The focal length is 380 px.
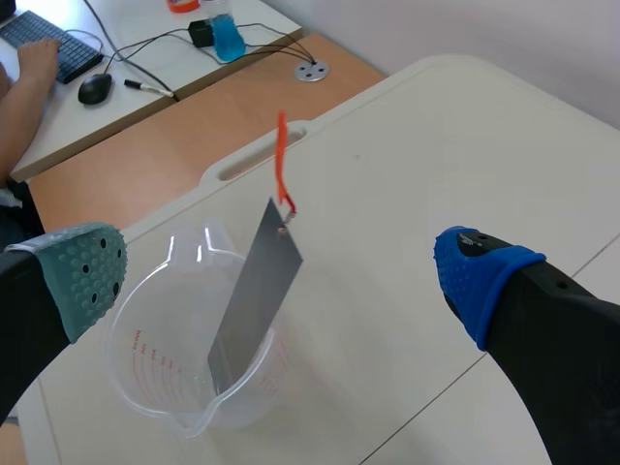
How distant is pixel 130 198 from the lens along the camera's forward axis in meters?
0.674

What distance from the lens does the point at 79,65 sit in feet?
2.903

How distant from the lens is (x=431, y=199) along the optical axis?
1.103 feet

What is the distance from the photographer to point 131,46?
930mm

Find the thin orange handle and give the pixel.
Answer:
(279, 160)

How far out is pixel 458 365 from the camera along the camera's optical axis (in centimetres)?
25.8

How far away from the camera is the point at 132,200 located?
26.43 inches

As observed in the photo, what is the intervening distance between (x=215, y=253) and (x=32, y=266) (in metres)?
0.151

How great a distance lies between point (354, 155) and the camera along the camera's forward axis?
0.373m

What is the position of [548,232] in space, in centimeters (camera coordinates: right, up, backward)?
(19.0, -0.1, -30.6)

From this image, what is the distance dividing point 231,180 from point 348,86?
508mm

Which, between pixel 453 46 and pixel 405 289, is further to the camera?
pixel 453 46

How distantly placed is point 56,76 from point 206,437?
963mm

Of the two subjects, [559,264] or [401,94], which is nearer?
[559,264]

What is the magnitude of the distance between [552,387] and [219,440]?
23.2 centimetres

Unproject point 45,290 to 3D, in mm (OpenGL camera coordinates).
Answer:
(-60, -13, -83)

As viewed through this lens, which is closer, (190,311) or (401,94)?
(190,311)

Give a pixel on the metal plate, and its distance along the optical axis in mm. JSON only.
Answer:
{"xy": [254, 292], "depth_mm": 204}

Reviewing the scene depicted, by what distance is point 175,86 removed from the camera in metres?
0.819
